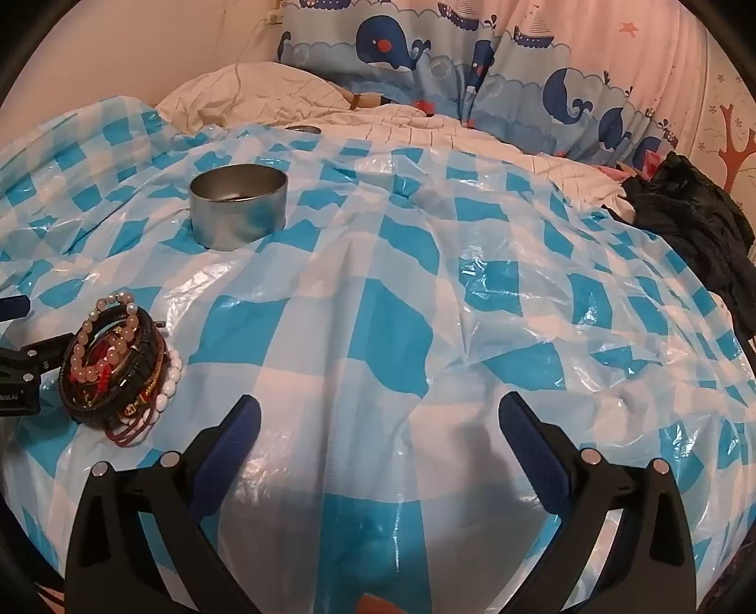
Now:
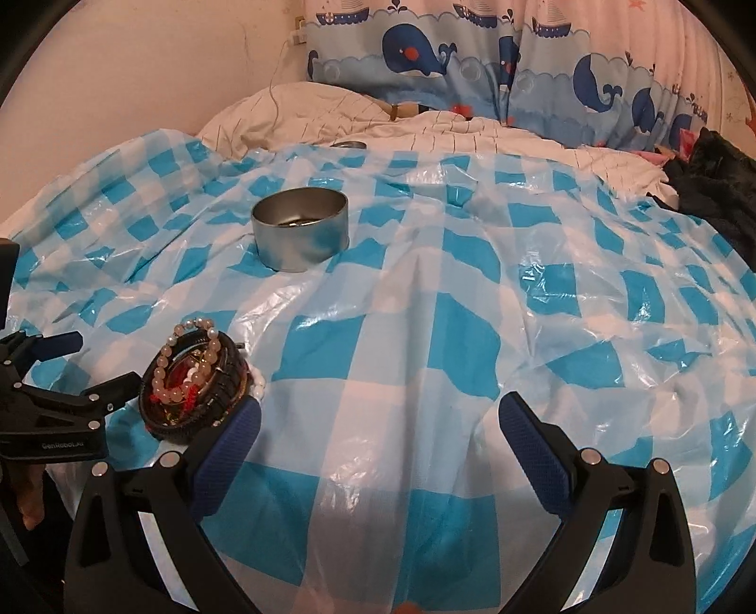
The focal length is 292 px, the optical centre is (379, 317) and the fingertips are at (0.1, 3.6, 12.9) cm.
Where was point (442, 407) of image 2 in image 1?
[362, 402]
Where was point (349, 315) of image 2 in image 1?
[273, 297]
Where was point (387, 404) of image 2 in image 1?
[303, 396]
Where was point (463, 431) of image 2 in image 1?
[384, 430]
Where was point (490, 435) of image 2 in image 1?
[417, 435]
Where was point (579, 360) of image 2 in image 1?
[518, 360]
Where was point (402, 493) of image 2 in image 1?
[316, 496]
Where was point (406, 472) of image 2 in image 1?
[321, 473]
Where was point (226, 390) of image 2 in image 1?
[140, 371]
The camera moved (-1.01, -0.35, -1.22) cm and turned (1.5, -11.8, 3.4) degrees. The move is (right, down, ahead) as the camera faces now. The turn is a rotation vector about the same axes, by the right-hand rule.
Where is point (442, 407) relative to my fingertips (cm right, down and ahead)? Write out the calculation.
In image 1: (362, 402)
Lens distortion: too large to triangulate
Depth ≈ 12.9 cm
Right of the camera ≈ 3.0 cm
Down from the camera ≈ 4.2 cm
From the fingertips = (right, down, depth) - fingertips = (3.0, 4.2, 12.9) - (0.1, 3.6, 12.9) = (2.9, 0.6, 0.0) cm
Between the fingers? maybe
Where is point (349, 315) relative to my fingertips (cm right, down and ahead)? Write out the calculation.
In image 1: (273, 297)
Lens distortion: too large to triangulate
Depth ≈ 20.5 cm
Right of the camera = (x - centre x) × depth / focal length = (349 - 379) × 20.5 / 292 = -2.1 cm
Down from the camera = (y - centre y) × depth / focal length = (315 - 317) × 20.5 / 292 = -0.1 cm
From the fingertips = (right, down, depth) - fingertips = (-2.1, -0.1, 20.5) - (0.1, 3.6, 12.9) = (-2.2, -3.7, 7.6) cm
Between the fingers? no
